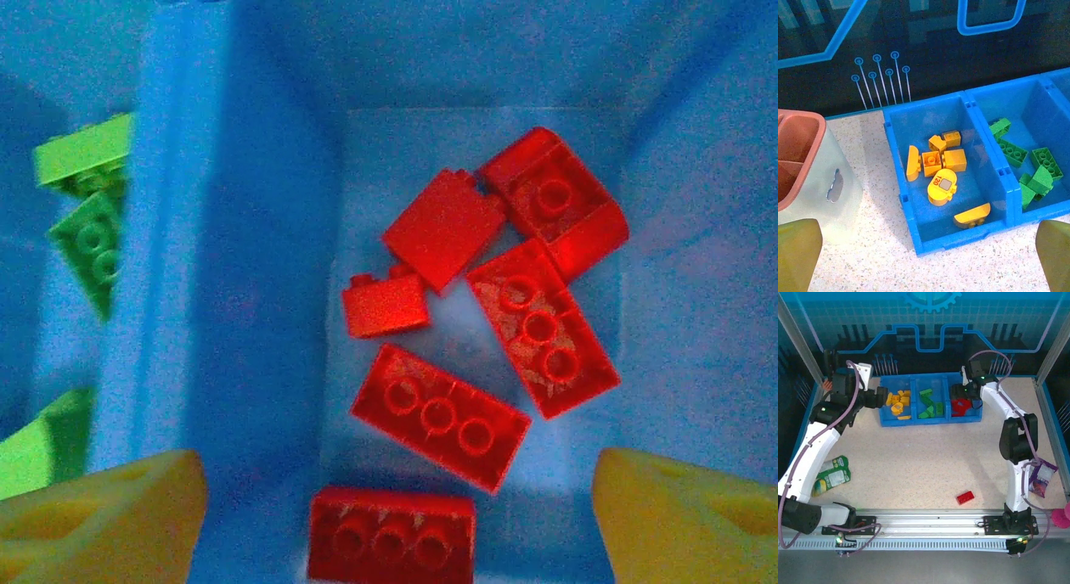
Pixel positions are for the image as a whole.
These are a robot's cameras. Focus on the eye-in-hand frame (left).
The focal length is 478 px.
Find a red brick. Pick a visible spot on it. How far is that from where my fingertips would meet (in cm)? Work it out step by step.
Where the fingertips would meet: at (397, 473), depth ≈ 9.3 cm
Red brick: at (389, 537), depth ≈ 18.2 cm
Ahead = object depth − fingertip depth = 18.2 − 9.3 = 8.9 cm
Right of the fingertips ≈ -0.2 cm
Down from the fingertips ≈ 5.8 cm
Straight-line distance = √(ahead² + right² + down²) = √(8.9² + (-0.2)² + 5.8²) = 10.6 cm
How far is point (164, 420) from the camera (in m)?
0.108
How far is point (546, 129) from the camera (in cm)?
19.3
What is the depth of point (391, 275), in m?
0.187
